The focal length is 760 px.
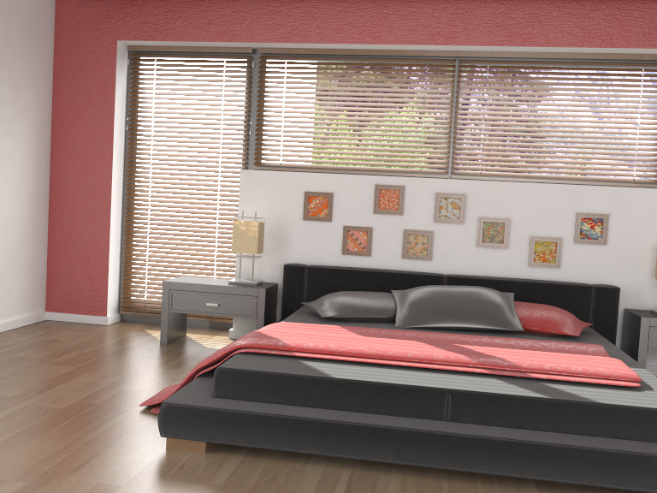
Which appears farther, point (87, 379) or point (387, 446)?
point (87, 379)

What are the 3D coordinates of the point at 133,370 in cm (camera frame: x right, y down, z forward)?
(-110, 69, 421)

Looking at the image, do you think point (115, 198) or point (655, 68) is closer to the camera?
point (655, 68)

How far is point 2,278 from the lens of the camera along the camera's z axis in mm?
5075

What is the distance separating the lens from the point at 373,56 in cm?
546

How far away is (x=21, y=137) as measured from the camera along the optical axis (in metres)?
5.21

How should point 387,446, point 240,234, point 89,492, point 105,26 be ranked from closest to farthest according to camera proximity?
point 89,492 → point 387,446 → point 240,234 → point 105,26

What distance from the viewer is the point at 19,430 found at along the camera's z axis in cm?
303

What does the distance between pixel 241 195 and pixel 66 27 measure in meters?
1.85

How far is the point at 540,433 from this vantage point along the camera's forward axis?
2816 mm

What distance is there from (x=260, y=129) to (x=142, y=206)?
1.10 meters

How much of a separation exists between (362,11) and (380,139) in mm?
887

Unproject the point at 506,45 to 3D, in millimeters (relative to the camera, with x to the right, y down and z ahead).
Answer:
(1186, -1336, 5132)

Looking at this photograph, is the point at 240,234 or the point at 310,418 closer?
the point at 310,418

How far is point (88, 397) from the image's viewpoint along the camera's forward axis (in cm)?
358

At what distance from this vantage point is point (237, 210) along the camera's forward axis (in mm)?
5613

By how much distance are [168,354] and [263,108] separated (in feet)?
6.56

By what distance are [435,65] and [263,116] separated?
1.27 m

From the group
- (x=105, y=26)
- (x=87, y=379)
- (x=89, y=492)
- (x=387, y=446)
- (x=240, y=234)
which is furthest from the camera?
(x=105, y=26)

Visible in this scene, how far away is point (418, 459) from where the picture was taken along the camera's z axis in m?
2.77

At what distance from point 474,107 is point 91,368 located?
3093mm

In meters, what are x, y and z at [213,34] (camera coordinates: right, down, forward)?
(-0.82, -1.51, 5.40)

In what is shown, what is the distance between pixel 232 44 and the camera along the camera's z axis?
5.48m
